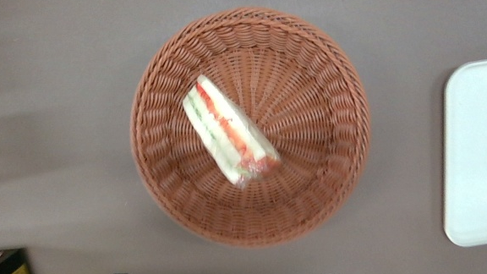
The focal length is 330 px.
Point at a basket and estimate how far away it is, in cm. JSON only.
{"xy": [319, 196], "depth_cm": 44.1}
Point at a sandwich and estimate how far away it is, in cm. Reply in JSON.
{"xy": [227, 132], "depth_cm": 35.1}
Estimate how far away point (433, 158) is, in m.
0.47
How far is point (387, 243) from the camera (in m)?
0.50
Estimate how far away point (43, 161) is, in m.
0.46
